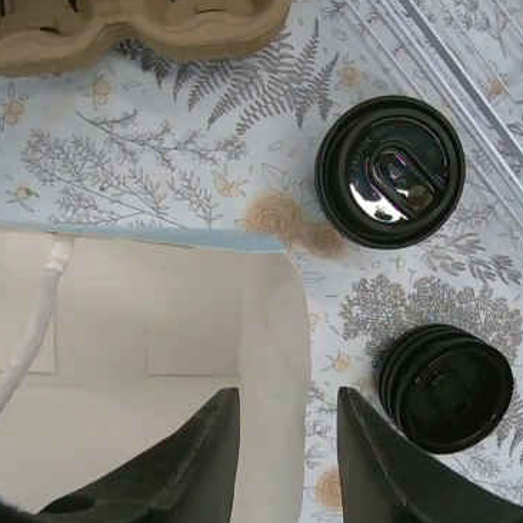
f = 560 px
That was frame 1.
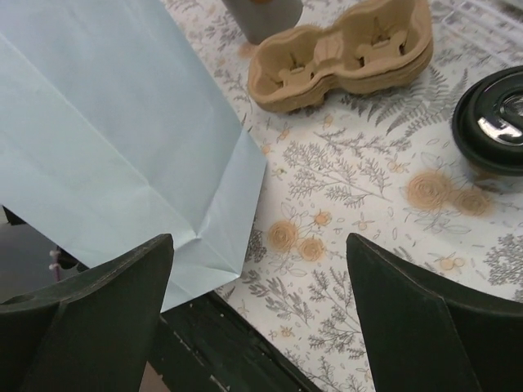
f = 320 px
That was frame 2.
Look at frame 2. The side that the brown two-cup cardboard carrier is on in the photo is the right.
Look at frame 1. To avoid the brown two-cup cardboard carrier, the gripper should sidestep right.
